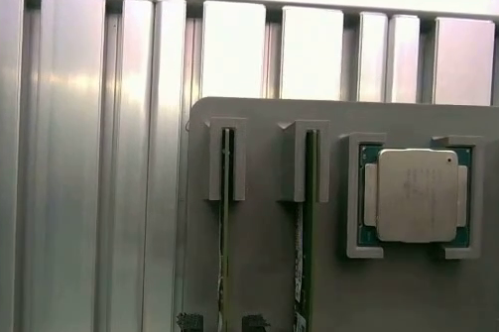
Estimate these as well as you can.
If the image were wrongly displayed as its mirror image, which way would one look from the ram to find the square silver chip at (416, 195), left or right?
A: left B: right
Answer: A
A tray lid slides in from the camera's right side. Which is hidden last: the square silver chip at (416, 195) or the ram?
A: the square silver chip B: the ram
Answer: B
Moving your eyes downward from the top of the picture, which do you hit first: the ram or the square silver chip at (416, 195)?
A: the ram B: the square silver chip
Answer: B
